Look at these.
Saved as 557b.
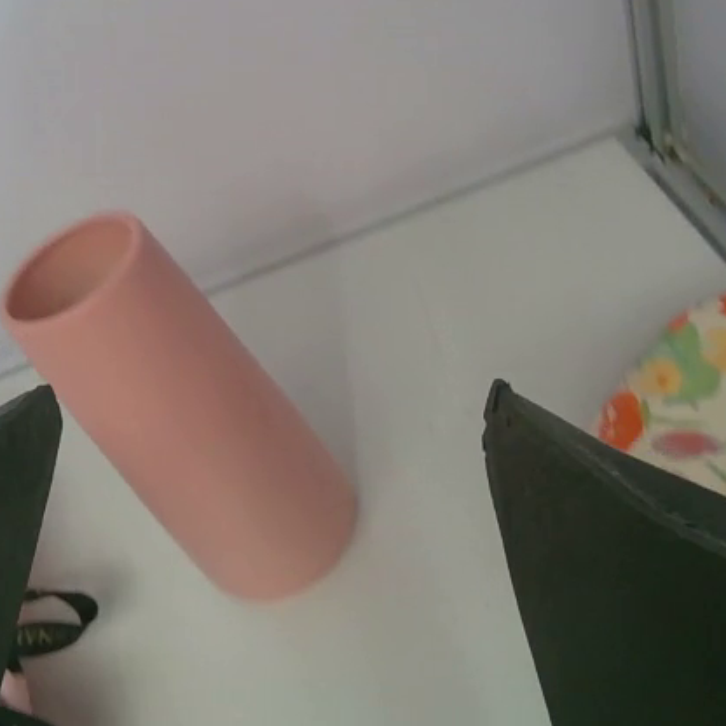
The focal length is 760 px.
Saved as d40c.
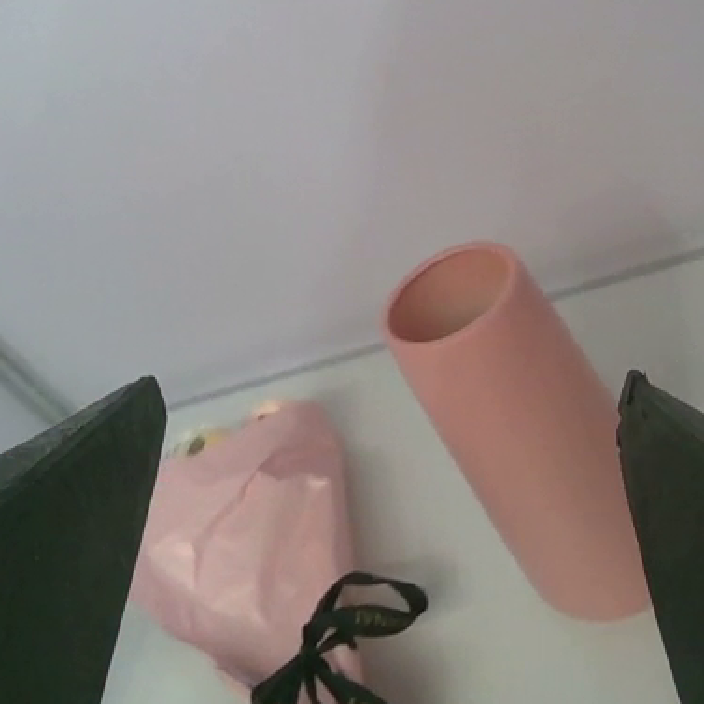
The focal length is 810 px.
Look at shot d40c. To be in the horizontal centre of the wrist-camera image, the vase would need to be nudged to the left.
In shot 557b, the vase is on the left.
